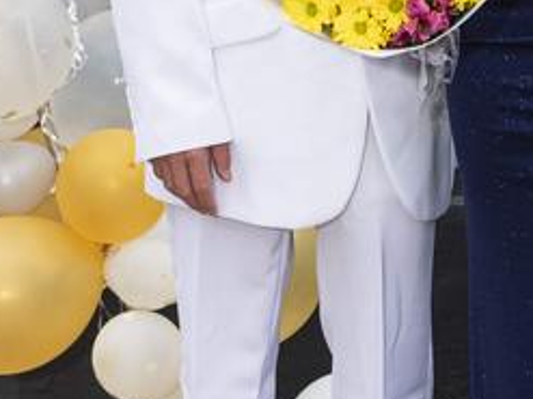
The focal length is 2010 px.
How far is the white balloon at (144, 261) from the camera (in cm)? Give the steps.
Edge pixels: (160, 222), (160, 311)
True span ~ 17.6 cm
Span in the image = 311 - 222 = 89 px
Depth = focal length * true span / span in the image = 2010 * 17.6 / 89 = 397.5 cm
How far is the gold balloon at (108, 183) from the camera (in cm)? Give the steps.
Edge pixels: (80, 138), (123, 244)
True span ~ 21.9 cm
Span in the image = sqrt((123 - 80)**2 + (244 - 138)**2) = 114 px
Depth = focal length * true span / span in the image = 2010 * 21.9 / 114 = 386.1 cm
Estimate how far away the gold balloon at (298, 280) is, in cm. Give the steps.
Edge pixels: (308, 231), (289, 339)
True span ~ 20.7 cm
Span in the image = sqrt((308 - 289)**2 + (339 - 231)**2) = 110 px
Depth = focal length * true span / span in the image = 2010 * 20.7 / 110 = 378.2 cm
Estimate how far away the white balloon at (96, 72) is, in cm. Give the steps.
Edge pixels: (89, 17), (107, 130)
True span ~ 22.8 cm
Span in the image = sqrt((107 - 89)**2 + (130 - 17)**2) = 114 px
Depth = focal length * true span / span in the image = 2010 * 22.8 / 114 = 402.0 cm
